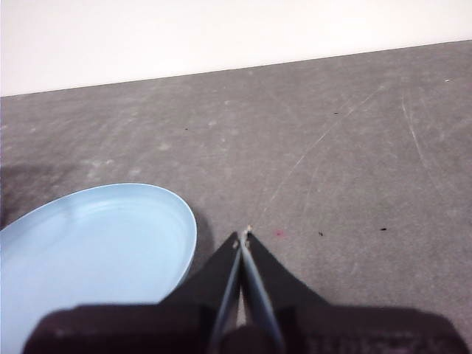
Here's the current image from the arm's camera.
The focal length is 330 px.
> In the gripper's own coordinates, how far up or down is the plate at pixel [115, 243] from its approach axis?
9.9 cm down
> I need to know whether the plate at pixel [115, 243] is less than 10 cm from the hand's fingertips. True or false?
False
